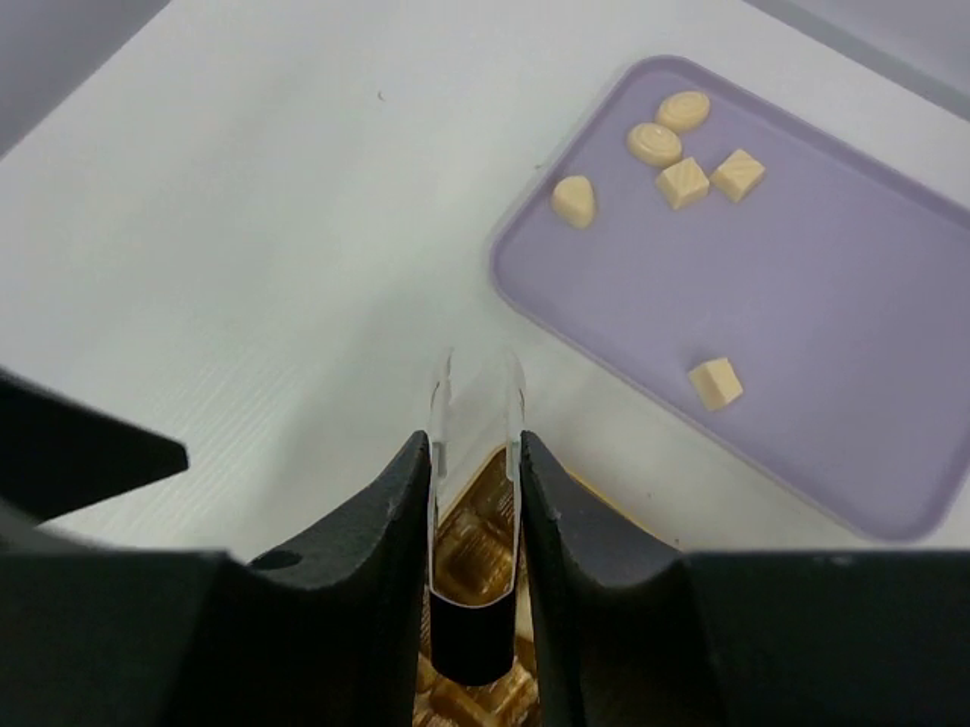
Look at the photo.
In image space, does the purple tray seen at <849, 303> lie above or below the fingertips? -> In the image, the purple tray seen at <849, 303> is above the fingertips.
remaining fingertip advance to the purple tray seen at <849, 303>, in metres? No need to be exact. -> I'd say 0.19 metres.
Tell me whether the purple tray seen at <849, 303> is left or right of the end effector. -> For the purple tray seen at <849, 303>, it's right.
